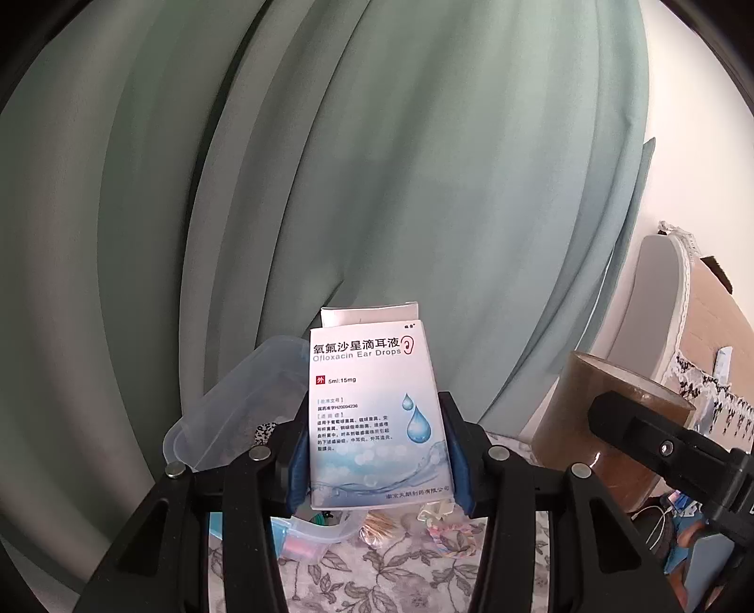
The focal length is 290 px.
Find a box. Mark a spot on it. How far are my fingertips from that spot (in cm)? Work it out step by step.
Where the fingertips would meet: at (373, 400), depth ≈ 13.1 cm
Box: at (374, 415), depth ≈ 9.3 cm
Ahead = object depth − fingertip depth = 9.3 − 13.1 = -3.8 cm
Right of the fingertips ≈ 0.0 cm
Down from the fingertips ≈ -0.5 cm
Straight-line distance = √(ahead² + right² + down²) = √((-3.8)² + 0.0² + (-0.5)²) = 3.8 cm
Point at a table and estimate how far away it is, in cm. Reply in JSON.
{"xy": [405, 571], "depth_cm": 27.7}
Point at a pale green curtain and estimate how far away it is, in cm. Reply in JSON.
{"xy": [377, 164], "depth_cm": 40.1}
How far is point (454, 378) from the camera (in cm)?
51.7
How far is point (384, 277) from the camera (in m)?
0.43
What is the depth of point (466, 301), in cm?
44.9
